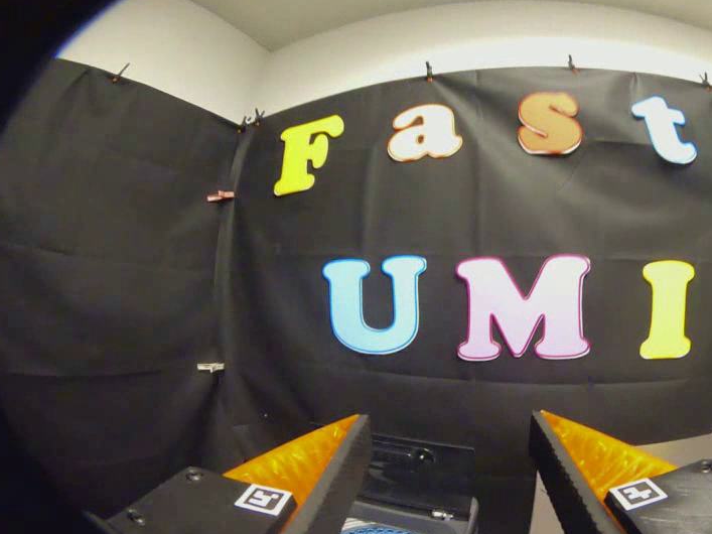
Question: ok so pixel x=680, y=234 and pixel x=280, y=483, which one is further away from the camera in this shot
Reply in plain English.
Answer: Pixel x=680, y=234 is further.

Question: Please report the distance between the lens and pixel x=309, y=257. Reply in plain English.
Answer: Depth: 107 cm.

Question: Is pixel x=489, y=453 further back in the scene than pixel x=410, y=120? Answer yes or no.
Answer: no

